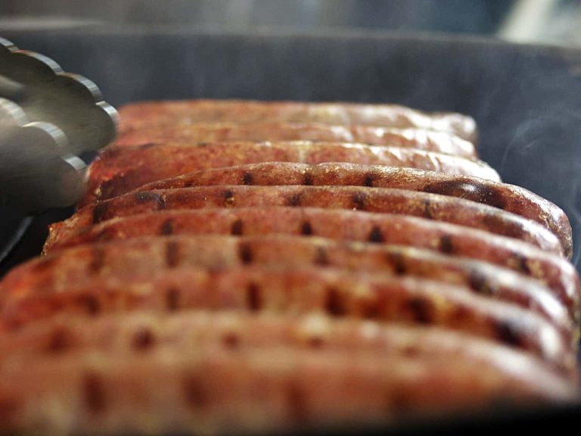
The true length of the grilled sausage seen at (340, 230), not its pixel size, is 5.4 inches.
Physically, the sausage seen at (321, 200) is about 5.8 inches in length.
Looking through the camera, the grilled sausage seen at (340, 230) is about 8.3 inches away.
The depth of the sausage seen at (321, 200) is 8.9 inches.
